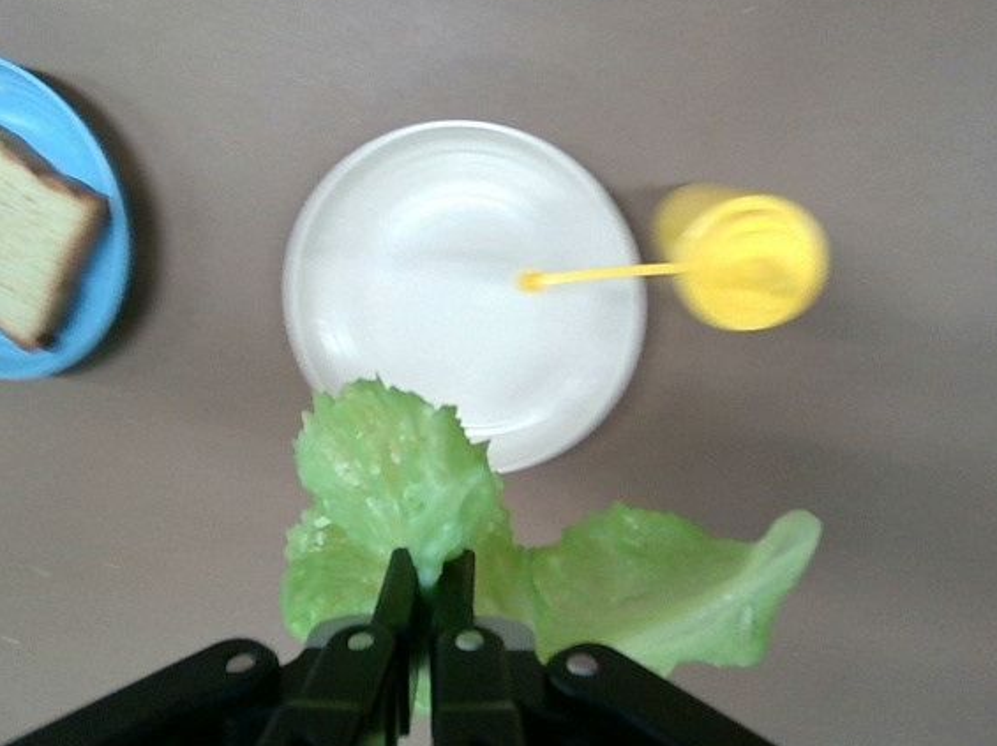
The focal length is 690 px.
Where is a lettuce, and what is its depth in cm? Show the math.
Location: (636, 582)
Opposite edges: (315, 507), (810, 555)
Span in the image = sqrt((810 - 315)^2 + (555 - 507)^2) = 497 px
True span ≈ 12.2 cm
Depth = focal length * true span / span in the image = 690 * 12.2 / 497 = 16.9 cm
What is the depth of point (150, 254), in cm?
43.0
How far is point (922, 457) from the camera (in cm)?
37.9
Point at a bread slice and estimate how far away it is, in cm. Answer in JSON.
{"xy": [7, 230], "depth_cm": 41.6}
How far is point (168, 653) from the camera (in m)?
0.51
